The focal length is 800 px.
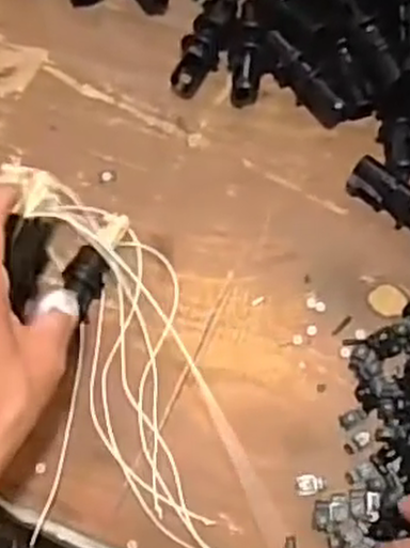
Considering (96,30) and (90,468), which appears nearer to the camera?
(90,468)

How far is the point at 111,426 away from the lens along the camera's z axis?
0.430 meters

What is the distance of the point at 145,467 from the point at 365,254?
17.3 centimetres

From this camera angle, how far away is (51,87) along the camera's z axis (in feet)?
1.683

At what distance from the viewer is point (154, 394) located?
432mm

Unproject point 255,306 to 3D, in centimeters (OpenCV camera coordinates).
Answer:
(2.9, 1.8, 45.4)

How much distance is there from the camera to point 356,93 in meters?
0.483

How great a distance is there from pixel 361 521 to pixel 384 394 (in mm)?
69

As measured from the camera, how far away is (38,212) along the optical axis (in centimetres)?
42.5

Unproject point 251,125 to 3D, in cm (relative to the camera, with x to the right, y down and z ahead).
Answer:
(2.8, -8.9, 49.9)

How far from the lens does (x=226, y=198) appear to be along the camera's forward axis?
1.584ft

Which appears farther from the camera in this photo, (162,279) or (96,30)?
(96,30)

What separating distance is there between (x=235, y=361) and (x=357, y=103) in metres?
0.170

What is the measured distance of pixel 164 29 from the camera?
1.723 ft

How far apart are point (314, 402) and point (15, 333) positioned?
0.547 ft

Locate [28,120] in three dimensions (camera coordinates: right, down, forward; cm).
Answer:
(-10.7, -9.2, 50.5)

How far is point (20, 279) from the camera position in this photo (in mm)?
445

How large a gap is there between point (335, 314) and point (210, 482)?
0.381 feet

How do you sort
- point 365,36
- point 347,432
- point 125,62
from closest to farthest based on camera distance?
point 347,432, point 365,36, point 125,62

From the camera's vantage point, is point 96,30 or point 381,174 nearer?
point 381,174

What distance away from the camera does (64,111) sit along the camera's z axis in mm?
506

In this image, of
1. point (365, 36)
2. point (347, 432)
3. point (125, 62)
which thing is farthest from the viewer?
point (125, 62)

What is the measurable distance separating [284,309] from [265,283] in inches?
0.75
